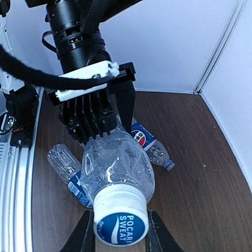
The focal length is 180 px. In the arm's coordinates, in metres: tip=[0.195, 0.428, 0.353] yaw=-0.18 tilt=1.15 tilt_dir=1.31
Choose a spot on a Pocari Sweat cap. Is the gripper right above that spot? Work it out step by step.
Pocari Sweat cap: pixel (120, 223)
Spot straight below the gripper: (120, 220)
Error right in the image ≈ -0.002 m
Error up in the image ≈ -0.005 m
Image right, in the arm's axes = (cos(yaw), sin(yaw)) = (cos(-0.18), sin(-0.18)) = (0.984, -0.179)
Image up, in the arm's axes = (-sin(yaw), cos(yaw)) = (0.179, 0.984)
Move = error right · image right + error up · image up = -0.002 · (0.984, -0.179) + (-0.005) · (0.179, 0.984) = (-0.003, -0.005) m
New position = tip + move = (0.195, 0.428) + (-0.003, -0.005) = (0.192, 0.423) m
Distance to move = √((-0.003)² + (-0.005)²) = 0.006 m
Lined up (within 0.02 m)? 0.006 < 0.02, so yes
